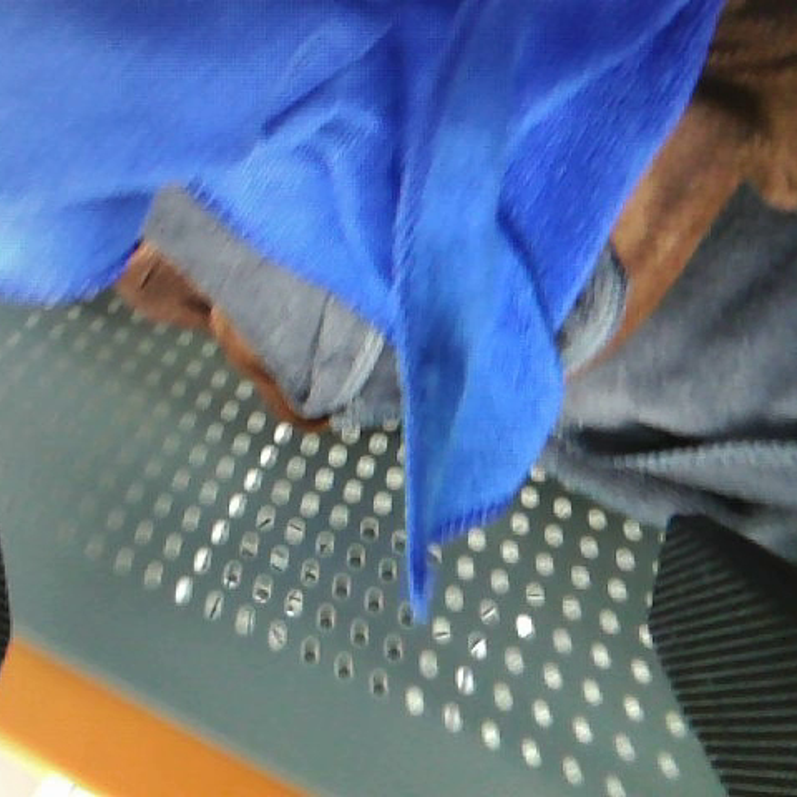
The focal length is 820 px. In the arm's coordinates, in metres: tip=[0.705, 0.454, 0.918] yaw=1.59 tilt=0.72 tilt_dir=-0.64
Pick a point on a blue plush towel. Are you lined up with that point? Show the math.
Blue plush towel: at (303, 150)
Going straight down, the gripper lands at: (568, 160)
Error right in the image ≈ -0.065 m
Error up in the image ≈ -0.020 m
Image right, in the arm's axes = (cos(yaw), sin(yaw)) = (cos(1.59), sin(1.59)) = (-0.019, 1.000)
Image up, in the arm's axes = (-sin(yaw), cos(yaw)) = (-1.000, -0.019)
Move = error right × image right + error up × image up = -0.065 × (-0.019, 1.000) + (-0.020) × (-1.000, -0.019) = (0.021, -0.065) m
Target = tip + move = (0.705, 0.454) + (0.021, -0.065) = (0.726, 0.389) m
Distance to move = √(0.021² + (-0.065)²) = 0.068 m
Lined up (within 0.02 m)? 0.068 ≥ 0.02, so no
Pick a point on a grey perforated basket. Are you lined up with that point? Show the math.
Grey perforated basket: at (303, 567)
Going straight down, the gripper lands at: (568, 160)
Error right in the image ≈ -0.031 m
Error up in the image ≈ -0.122 m
Image right, in the arm's axes = (cos(yaw), sin(yaw)) = (cos(1.59), sin(1.59)) = (-0.019, 1.000)
Image up, in the arm's axes = (-sin(yaw), cos(yaw)) = (-1.000, -0.019)
Move = error right × image right + error up × image up = -0.031 × (-0.019, 1.000) + (-0.122) × (-1.000, -0.019) = (0.123, -0.029) m
Target = tip + move = (0.705, 0.454) + (0.123, -0.029) = (0.828, 0.425) m
Distance to move = √(0.123² + (-0.029)²) = 0.126 m
Lined up (within 0.02 m)? 0.126 ≥ 0.02, so no
